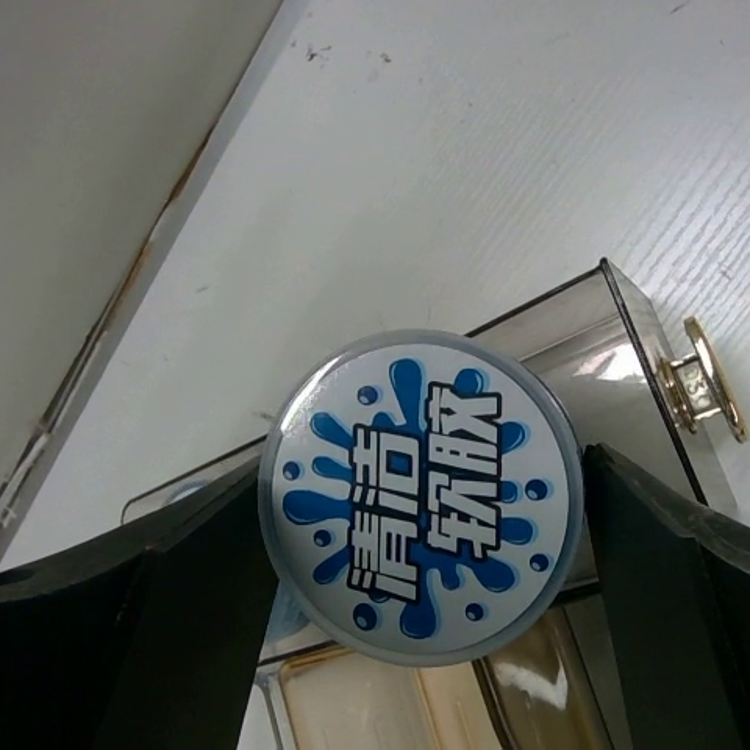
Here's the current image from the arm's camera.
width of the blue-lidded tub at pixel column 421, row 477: 0.063 m
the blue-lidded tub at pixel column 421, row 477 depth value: 0.117 m
